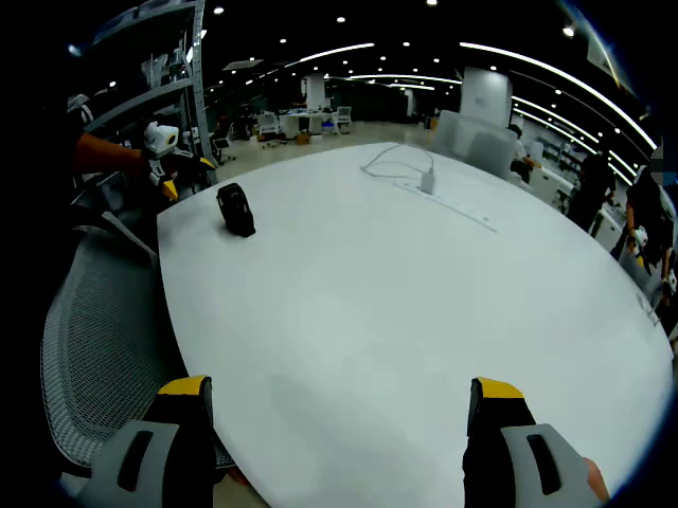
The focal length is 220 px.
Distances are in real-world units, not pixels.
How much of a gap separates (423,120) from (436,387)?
615.5cm

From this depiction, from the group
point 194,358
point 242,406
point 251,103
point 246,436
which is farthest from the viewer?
point 251,103

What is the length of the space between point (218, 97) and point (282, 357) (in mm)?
5958

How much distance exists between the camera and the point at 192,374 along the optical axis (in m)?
0.189

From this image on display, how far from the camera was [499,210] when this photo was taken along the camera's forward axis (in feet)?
1.643

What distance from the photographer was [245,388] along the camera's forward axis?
0.187 meters

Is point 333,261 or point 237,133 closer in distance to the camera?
point 333,261

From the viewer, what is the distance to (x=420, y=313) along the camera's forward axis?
258 mm

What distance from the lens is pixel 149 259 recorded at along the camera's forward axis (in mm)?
323

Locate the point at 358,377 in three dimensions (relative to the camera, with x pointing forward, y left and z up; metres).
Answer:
(0.202, -0.016, -0.106)

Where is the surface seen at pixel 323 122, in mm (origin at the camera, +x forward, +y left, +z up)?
(3974, 389, 3100)

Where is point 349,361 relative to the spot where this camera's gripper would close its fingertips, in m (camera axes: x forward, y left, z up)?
(0.090, -0.003, -0.032)

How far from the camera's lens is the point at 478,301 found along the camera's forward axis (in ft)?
0.889

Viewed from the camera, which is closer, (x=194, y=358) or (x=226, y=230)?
(x=194, y=358)

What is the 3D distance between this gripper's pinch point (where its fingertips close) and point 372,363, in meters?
0.098

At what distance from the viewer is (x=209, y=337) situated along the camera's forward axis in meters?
0.229

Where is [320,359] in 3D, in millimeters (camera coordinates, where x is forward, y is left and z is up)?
(216, 22, -92)

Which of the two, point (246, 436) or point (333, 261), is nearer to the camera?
point (246, 436)

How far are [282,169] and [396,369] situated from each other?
2.180ft

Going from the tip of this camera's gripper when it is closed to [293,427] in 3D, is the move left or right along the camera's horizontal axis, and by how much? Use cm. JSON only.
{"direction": "left", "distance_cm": 4.7}

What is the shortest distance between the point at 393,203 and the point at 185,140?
3.832 feet

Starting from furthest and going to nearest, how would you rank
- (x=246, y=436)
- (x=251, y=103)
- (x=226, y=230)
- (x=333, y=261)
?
(x=251, y=103) > (x=226, y=230) > (x=333, y=261) > (x=246, y=436)

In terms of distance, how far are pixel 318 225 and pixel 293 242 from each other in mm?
63

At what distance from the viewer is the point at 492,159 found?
0.818m

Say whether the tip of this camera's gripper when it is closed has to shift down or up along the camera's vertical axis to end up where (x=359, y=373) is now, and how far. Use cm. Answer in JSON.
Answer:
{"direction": "down", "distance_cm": 4.1}

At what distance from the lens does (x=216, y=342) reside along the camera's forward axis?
0.225 m

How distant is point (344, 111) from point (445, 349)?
5.254 m
